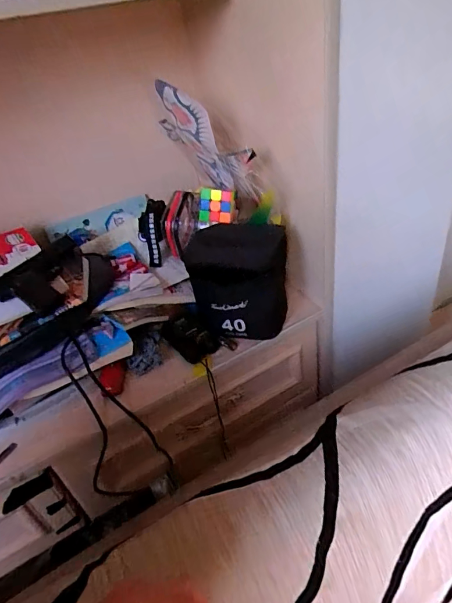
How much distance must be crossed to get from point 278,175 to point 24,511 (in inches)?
25.76

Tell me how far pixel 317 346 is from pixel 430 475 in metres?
0.320

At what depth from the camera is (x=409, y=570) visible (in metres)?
0.463

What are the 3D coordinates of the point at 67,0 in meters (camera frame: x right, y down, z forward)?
(-0.189, -0.359, 0.466)

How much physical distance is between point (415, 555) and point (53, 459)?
46.9cm

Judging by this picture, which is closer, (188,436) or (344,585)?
(344,585)

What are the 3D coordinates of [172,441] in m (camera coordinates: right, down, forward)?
(-0.086, 0.226, 0.673)

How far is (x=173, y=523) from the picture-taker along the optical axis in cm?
44.2

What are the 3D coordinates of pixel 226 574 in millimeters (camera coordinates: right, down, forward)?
(1, 259, 401)

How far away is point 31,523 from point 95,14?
718 mm

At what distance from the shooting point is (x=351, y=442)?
18.14 inches

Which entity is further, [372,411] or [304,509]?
[372,411]

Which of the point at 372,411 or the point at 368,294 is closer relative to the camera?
the point at 372,411

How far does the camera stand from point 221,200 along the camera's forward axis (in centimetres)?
67.0

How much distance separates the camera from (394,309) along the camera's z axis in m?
0.845

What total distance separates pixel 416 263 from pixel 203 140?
491 millimetres

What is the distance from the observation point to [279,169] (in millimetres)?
707

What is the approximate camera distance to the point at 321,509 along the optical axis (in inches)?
16.63

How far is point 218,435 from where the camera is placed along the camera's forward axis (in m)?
0.730

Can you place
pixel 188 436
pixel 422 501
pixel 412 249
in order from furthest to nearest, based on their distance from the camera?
pixel 412 249 → pixel 188 436 → pixel 422 501

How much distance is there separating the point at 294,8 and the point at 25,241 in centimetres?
62.2

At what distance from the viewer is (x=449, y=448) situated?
18.40 inches

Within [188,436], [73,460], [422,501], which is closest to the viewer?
[422,501]
